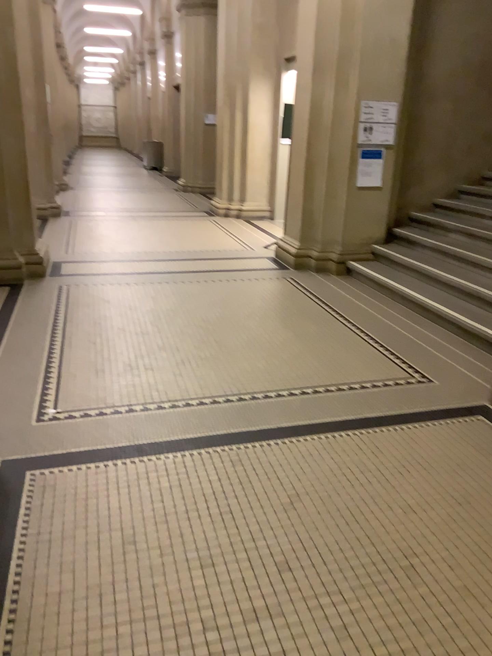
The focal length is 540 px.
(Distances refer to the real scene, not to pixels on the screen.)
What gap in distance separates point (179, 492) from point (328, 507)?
0.64m

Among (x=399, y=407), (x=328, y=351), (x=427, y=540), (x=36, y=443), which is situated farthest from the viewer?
(x=328, y=351)

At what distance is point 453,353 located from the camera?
3938mm

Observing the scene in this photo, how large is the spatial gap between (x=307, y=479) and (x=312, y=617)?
2.51ft

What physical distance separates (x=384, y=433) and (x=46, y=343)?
2414 mm

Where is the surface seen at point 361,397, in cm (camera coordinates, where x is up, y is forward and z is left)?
(-46, 329, -70)

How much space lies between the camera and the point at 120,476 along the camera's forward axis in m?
2.45

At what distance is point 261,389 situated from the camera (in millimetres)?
3326

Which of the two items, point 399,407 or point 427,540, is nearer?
point 427,540

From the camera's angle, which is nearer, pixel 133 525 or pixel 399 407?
pixel 133 525

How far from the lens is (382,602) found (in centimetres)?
184

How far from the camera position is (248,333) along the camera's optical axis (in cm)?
423

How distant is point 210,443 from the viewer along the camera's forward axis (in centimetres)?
274

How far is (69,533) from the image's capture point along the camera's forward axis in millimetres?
2104

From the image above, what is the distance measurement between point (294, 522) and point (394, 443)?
0.86 metres

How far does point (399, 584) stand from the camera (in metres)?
1.92

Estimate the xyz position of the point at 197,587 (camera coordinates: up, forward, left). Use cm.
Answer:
(-91, 187, 16)

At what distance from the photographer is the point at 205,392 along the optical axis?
3270mm

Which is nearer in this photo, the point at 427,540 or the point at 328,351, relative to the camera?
the point at 427,540

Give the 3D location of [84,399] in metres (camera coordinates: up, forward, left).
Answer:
(-0.45, 3.12, 0.92)

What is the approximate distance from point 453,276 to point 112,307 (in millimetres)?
3052

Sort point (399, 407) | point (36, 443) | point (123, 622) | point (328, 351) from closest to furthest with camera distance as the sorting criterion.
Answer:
point (123, 622), point (36, 443), point (399, 407), point (328, 351)

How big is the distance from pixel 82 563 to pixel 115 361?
1.81 meters
